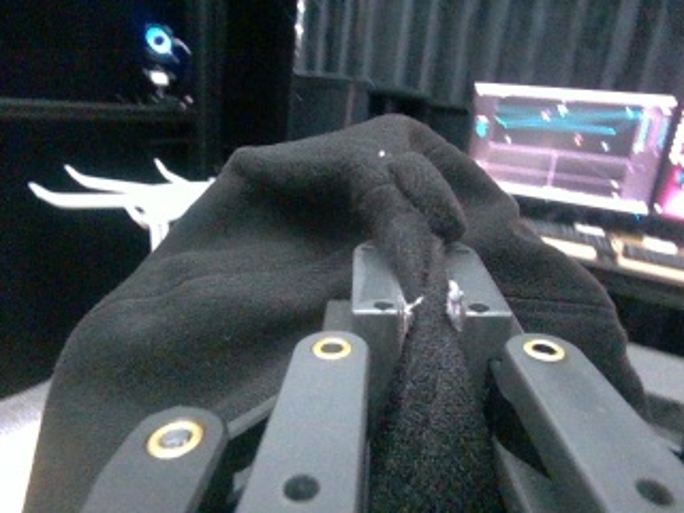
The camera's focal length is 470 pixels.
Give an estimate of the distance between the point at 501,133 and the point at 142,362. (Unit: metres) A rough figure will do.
About 1.67 m, straight-line.
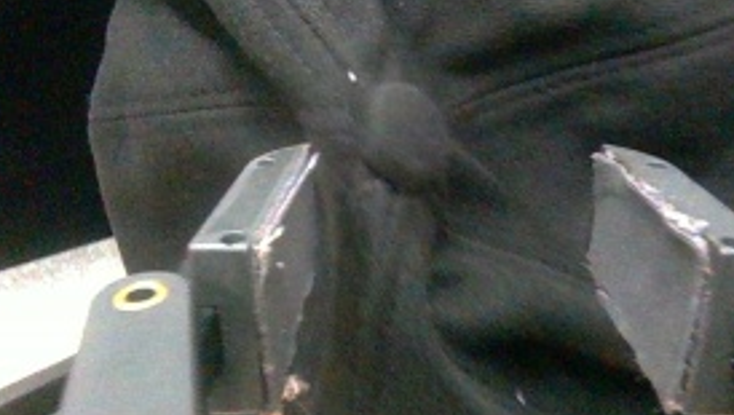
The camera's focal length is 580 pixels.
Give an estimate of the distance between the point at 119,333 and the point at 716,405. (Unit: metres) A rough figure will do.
About 0.08 m, straight-line.
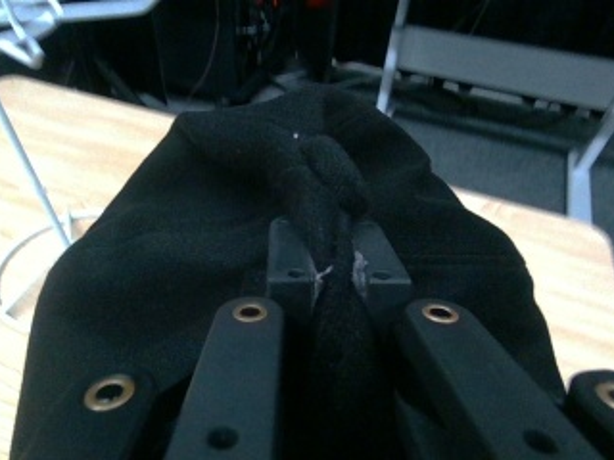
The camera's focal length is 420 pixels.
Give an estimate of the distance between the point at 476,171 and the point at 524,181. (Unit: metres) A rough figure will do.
About 0.17 m, straight-line.
